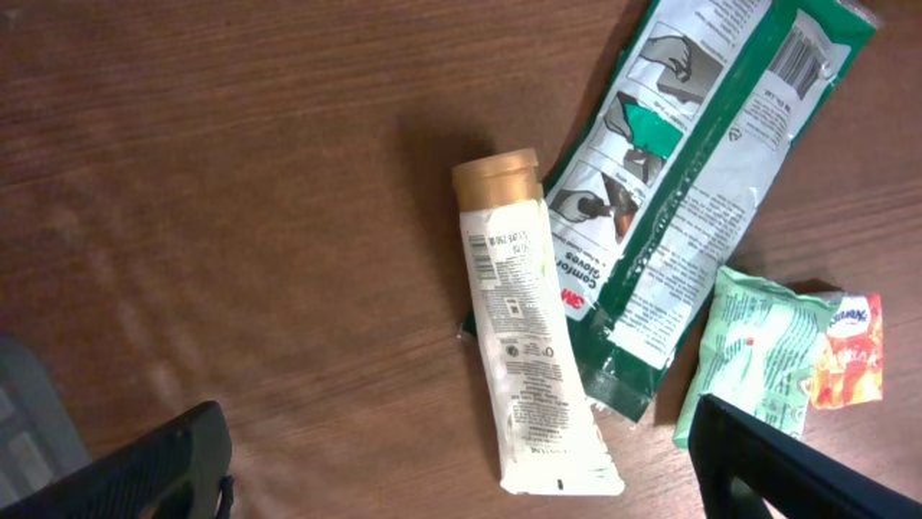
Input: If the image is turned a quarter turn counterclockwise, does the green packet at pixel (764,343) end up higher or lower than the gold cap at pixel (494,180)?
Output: Higher.
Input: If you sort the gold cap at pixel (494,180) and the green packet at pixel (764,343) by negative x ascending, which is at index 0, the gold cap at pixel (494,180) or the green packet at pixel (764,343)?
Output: The green packet.
